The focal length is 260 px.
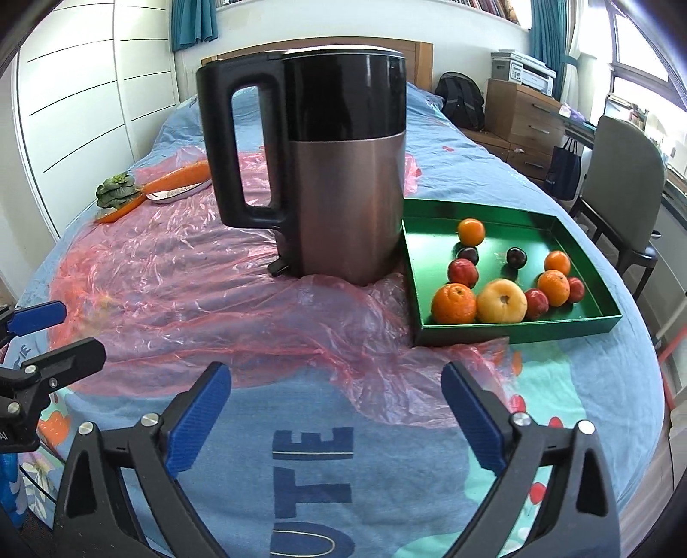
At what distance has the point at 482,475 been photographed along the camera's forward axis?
133 mm

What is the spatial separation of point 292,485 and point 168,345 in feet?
0.582

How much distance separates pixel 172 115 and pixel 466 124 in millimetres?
1748

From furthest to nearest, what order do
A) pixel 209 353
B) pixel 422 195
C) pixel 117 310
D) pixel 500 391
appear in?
pixel 422 195 → pixel 117 310 → pixel 209 353 → pixel 500 391

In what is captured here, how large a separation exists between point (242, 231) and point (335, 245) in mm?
165

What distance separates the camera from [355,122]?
6.67 inches

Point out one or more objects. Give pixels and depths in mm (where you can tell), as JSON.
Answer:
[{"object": "tall kettle", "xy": [343, 171], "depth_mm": 197}, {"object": "blue printed bed cover", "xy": [429, 142], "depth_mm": 704}, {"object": "yellow apple", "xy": [501, 300], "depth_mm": 208}, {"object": "green tray", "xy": [597, 274]}]

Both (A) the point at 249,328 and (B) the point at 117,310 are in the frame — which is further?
(B) the point at 117,310

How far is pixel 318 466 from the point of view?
15.5 centimetres

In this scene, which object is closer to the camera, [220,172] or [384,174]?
[220,172]

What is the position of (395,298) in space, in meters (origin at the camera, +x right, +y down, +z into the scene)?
(0.060, 0.010, 0.259)

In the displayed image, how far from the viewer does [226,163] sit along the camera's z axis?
17.1 centimetres

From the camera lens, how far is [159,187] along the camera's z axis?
471 millimetres

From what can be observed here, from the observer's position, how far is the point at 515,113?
106.8 centimetres

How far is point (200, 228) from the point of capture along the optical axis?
0.361 m

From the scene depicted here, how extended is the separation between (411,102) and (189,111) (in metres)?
1.145

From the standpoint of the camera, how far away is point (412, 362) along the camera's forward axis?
0.667ft

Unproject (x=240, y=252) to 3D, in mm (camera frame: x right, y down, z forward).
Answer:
(-121, -45, 320)
